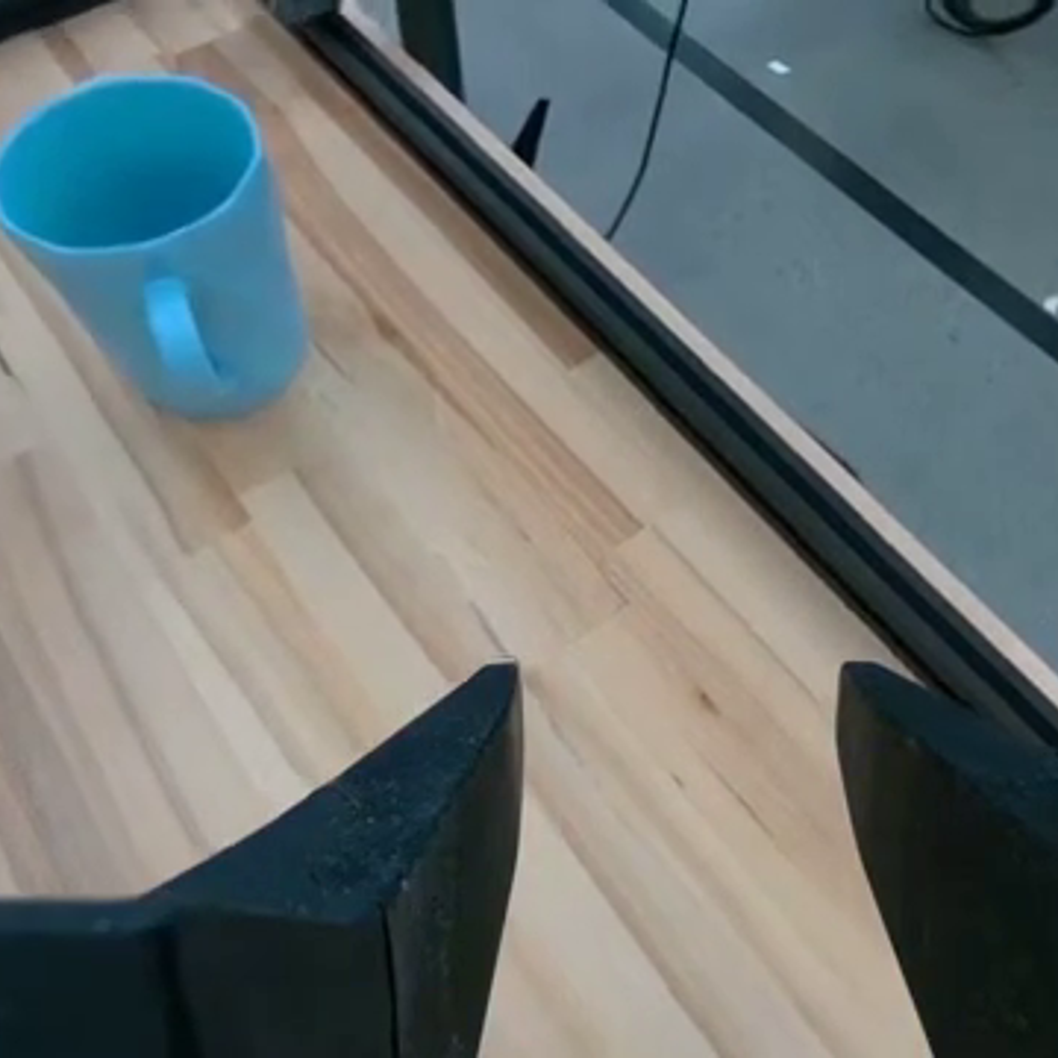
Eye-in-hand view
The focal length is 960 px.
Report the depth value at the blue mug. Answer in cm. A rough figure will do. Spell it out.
Thirty-six centimetres
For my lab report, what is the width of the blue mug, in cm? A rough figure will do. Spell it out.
Eight centimetres
